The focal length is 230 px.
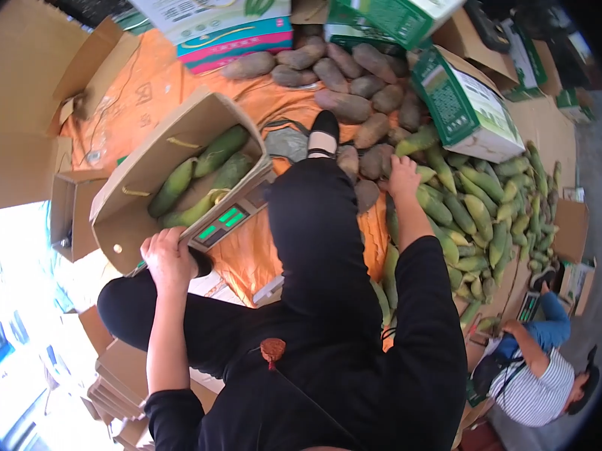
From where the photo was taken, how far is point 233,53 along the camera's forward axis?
1.742 feet

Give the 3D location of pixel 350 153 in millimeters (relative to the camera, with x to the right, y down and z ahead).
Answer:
(145, -208, 632)

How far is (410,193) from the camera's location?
0.461m

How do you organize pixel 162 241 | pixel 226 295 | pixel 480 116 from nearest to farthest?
pixel 162 241 → pixel 480 116 → pixel 226 295

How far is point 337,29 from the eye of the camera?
1.558 ft

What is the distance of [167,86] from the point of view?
59.0cm

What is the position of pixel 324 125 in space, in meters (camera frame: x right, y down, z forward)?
(0.071, -0.286, 0.616)

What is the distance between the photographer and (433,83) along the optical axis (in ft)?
1.467

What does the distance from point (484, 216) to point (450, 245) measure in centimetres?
15.7

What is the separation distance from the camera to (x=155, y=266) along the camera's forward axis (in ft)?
1.014

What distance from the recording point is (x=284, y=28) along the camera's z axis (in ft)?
1.519

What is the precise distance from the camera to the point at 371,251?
0.735 metres

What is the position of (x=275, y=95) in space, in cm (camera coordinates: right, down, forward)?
(-7.3, -40.3, 62.8)

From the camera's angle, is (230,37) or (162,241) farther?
(230,37)

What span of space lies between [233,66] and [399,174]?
554 mm

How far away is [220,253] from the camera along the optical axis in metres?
0.709

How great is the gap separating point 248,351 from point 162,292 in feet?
0.563

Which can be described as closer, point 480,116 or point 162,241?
point 162,241

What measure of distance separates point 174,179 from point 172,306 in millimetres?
313

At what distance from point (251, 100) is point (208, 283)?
2.037 ft

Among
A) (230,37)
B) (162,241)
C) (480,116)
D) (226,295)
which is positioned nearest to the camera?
(162,241)

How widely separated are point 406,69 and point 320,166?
0.618 m

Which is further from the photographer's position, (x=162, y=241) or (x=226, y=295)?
(x=226, y=295)
